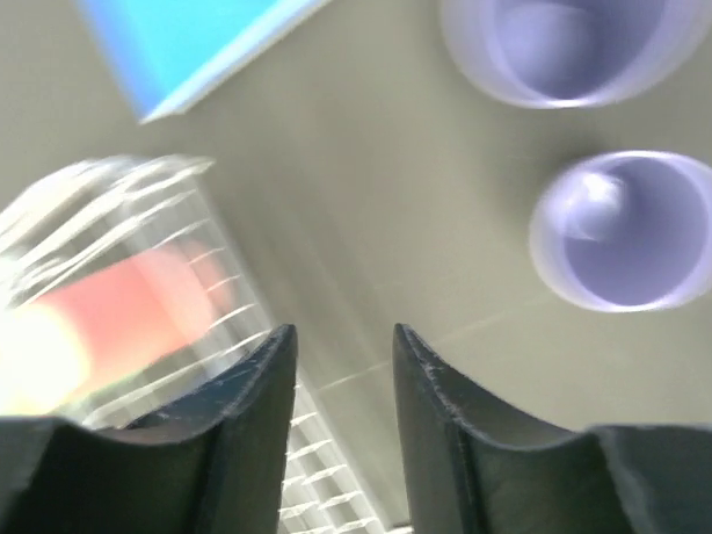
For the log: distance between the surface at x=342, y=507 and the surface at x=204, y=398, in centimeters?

I'd say 42.4 centimeters.

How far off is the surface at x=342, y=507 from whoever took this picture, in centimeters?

Roughly 45.0 centimeters from the viewpoint.

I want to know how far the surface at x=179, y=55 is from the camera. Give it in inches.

About 15.2 inches.

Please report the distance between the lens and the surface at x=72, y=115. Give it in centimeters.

45.3 centimeters or so.

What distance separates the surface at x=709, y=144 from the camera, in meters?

0.290 meters or so.

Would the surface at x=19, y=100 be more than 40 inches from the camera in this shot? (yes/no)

no

